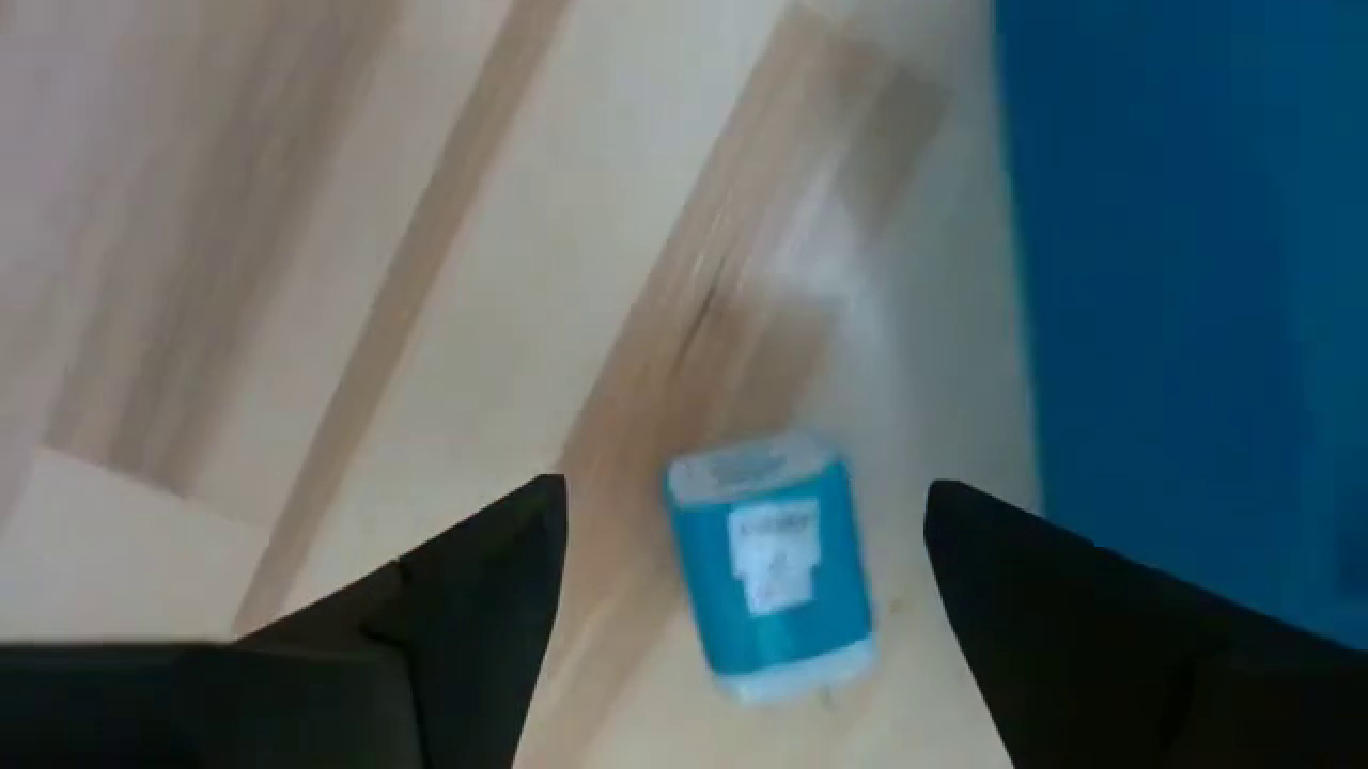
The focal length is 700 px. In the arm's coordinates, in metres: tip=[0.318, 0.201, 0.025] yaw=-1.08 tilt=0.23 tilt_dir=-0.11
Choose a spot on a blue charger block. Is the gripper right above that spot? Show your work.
Blue charger block: pixel (757, 494)
Where the gripper would land: (739, 490)
Error right in the image ≈ 0.003 m
Error up in the image ≈ -0.001 m
Image right, in the arm's axes = (cos(yaw), sin(yaw)) = (cos(-1.08), sin(-1.08)) = (0.471, -0.882)
Image up, in the arm's axes = (-sin(yaw), cos(yaw)) = (0.882, 0.471)
Move = error right · image right + error up · image up = 0.003 · (0.471, -0.882) + (-0.001) · (0.882, 0.471) = (0.001, -0.003) m
Target = tip + move = (0.318, 0.201) + (0.001, -0.003) = (0.319, 0.198) m
Length of the move = √(0.001² + (-0.003)²) = 0.003 m
Lined up (within 0.02 m)? 0.003 < 0.02, so yes
